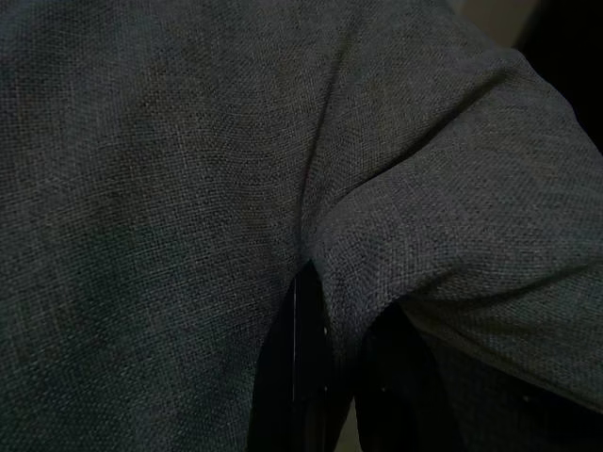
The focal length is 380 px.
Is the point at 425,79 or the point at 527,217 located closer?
the point at 527,217

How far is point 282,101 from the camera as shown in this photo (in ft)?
0.36

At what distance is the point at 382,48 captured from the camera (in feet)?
0.37

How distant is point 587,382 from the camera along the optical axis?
83 mm

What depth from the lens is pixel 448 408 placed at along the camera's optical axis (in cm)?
6.2

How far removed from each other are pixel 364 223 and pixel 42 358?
66 millimetres

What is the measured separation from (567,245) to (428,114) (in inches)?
1.78

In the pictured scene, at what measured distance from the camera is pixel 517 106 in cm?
10.0

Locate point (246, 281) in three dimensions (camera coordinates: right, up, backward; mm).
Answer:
(-13, -14, -91)

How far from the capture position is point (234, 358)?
87 millimetres

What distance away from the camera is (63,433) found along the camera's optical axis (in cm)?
7.3

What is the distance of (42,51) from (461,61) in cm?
10.7

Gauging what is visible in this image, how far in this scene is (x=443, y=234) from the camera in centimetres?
7.0

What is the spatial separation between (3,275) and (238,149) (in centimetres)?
5.7

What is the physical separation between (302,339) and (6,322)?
5.5 cm

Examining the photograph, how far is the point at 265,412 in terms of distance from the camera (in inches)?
2.46

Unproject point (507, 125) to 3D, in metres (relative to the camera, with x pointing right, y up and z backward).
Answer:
(0.052, 0.024, -0.095)

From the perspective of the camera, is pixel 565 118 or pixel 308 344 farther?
pixel 565 118

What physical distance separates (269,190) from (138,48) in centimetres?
4.8

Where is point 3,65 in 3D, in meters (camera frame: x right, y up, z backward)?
(-0.065, 0.034, -0.082)

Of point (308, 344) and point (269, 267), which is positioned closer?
point (308, 344)
